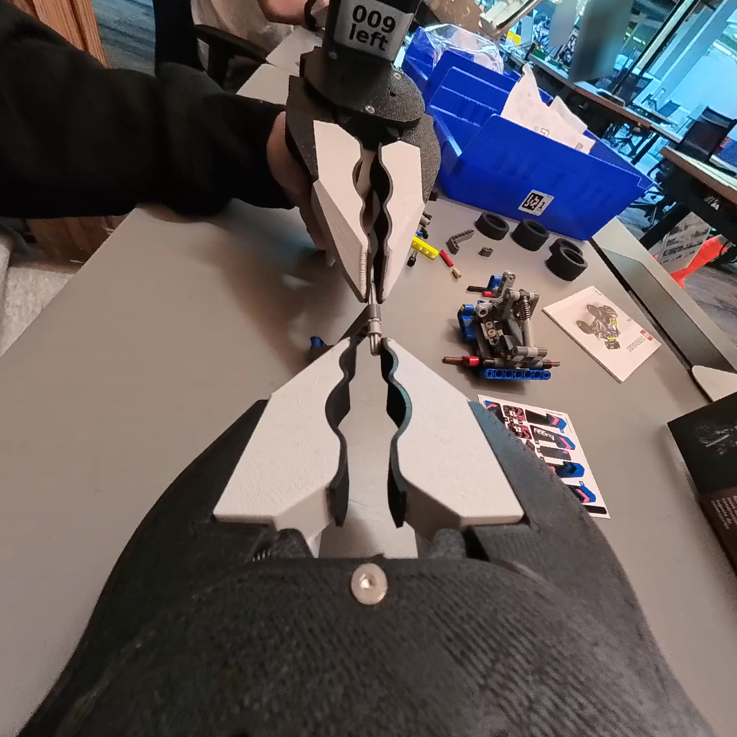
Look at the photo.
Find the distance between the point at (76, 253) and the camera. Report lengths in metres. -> 0.79 metres
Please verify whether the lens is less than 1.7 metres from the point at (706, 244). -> no
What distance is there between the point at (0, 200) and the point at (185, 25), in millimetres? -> 1166 millimetres
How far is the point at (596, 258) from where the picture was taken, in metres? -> 0.49 metres
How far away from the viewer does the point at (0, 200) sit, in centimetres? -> 22 centimetres
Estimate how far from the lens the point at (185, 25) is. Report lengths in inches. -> 36 inches
